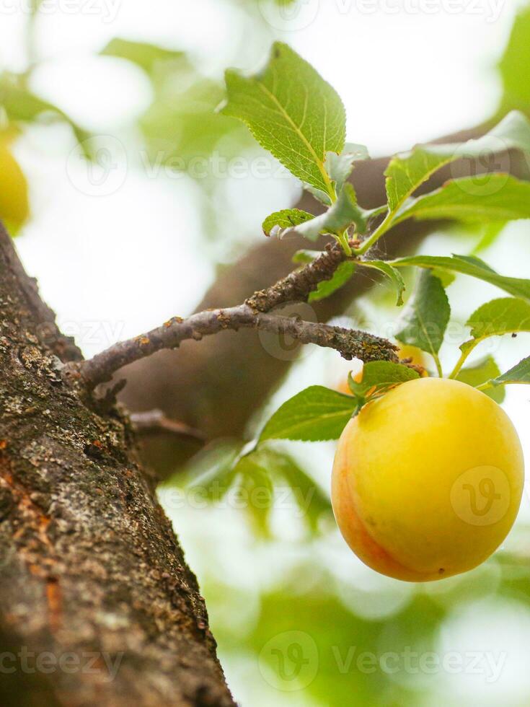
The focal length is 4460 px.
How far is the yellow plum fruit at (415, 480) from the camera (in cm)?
71.4
